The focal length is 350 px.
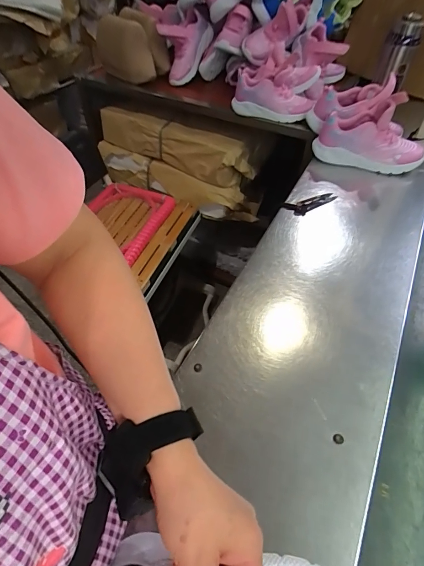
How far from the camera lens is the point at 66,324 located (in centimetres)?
28.1

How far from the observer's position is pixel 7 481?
17.7 cm

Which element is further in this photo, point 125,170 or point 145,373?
point 125,170

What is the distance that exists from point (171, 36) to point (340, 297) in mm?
932

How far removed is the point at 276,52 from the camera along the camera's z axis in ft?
3.01

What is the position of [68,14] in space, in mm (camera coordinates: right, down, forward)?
(-683, -1273, 1658)

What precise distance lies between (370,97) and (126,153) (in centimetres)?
79.5

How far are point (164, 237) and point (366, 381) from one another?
722mm

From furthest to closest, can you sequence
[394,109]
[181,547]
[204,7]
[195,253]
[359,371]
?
[195,253] → [204,7] → [394,109] → [359,371] → [181,547]

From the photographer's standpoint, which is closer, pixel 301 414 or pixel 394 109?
pixel 301 414

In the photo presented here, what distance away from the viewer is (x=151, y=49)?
1.11 m

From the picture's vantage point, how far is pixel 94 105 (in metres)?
1.23

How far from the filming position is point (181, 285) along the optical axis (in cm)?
139.3

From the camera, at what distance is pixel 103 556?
0.29 metres

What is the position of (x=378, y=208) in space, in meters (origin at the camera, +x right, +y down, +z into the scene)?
(0.369, -0.165, 0.770)

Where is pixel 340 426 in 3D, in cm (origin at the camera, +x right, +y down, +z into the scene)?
(16.0, 17.9, 43.5)

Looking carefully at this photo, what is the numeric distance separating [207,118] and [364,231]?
57.0 cm

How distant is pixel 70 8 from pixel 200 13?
950 mm

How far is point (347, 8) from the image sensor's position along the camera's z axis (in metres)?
0.97

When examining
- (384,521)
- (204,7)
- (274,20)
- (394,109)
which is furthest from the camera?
(204,7)

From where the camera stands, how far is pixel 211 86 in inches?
41.19

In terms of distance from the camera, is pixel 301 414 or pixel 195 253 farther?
pixel 195 253

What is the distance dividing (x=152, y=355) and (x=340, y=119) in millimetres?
753
